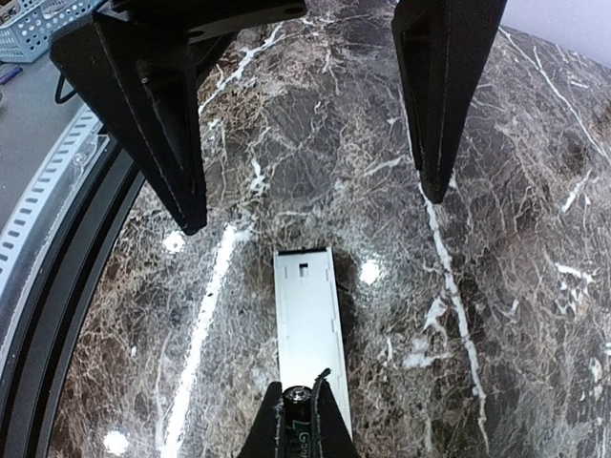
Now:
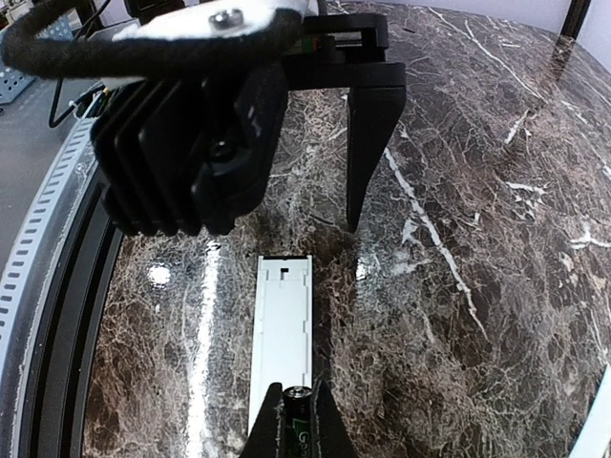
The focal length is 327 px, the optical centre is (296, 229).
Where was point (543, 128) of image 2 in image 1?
[604, 196]
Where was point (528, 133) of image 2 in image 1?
[587, 200]
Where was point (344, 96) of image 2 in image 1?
[390, 120]
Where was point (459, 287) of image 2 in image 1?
[475, 391]
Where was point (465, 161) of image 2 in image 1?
[515, 230]
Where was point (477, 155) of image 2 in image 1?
[530, 223]
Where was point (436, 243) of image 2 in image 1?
[462, 334]
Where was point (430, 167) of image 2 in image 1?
[475, 232]
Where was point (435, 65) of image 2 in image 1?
[499, 96]
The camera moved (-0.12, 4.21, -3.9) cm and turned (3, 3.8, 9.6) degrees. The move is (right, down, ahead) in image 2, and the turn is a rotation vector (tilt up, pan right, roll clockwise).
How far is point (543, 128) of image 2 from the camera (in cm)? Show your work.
Same point in image 1: (604, 196)
Lens distortion: too large to triangulate
Estimated depth ≈ 26.3 cm
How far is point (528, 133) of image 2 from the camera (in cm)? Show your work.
Same point in image 1: (587, 200)
Lens distortion: too large to triangulate
Estimated depth ≈ 25.9 cm
